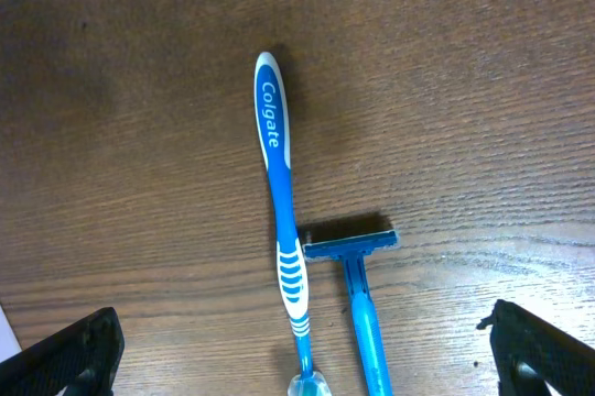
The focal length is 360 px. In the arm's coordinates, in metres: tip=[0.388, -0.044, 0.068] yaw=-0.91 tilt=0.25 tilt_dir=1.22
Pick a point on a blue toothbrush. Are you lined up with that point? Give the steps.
Blue toothbrush: at (296, 298)
Going straight down, the gripper lands at: (312, 244)
Offset right in the picture ≈ -0.007 m
Offset up in the picture ≈ -0.026 m
Picture right, in the arm's axes = (cos(yaw), sin(yaw)) = (cos(-0.91), sin(-0.91)) = (0.614, -0.790)
Picture up, in the arm's axes = (-sin(yaw), cos(yaw)) = (0.790, 0.614)
Move = offset right · picture right + offset up · picture up = -0.007 · (0.614, -0.790) + (-0.026) · (0.790, 0.614) = (-0.025, -0.010) m
Target = tip + move = (0.388, -0.044) + (-0.025, -0.010) = (0.363, -0.054) m
Length of the move = √((-0.025)² + (-0.010)²) = 0.027 m
Lined up (within 0.02 m)? 0.027 ≥ 0.02, so no
